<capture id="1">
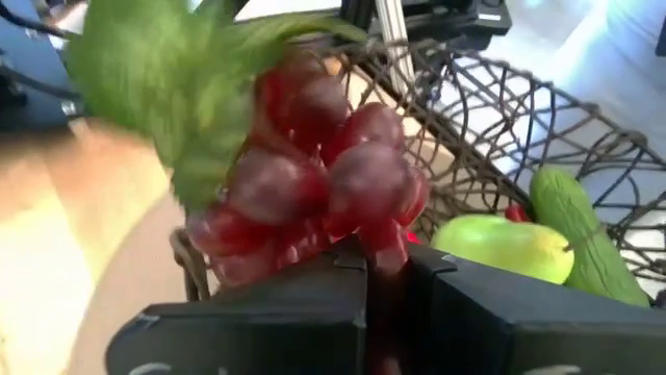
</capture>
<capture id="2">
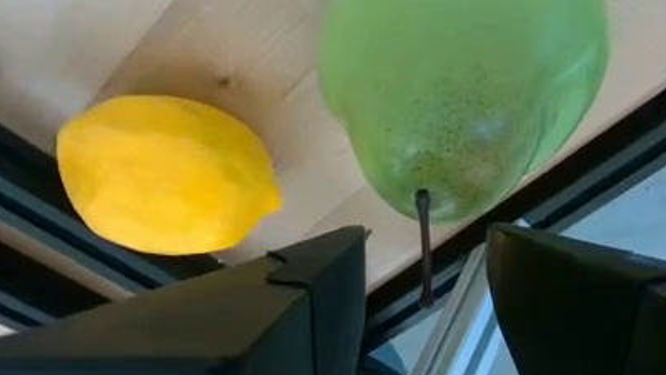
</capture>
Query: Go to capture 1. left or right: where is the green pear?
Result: right
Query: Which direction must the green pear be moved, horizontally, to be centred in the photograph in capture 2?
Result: left
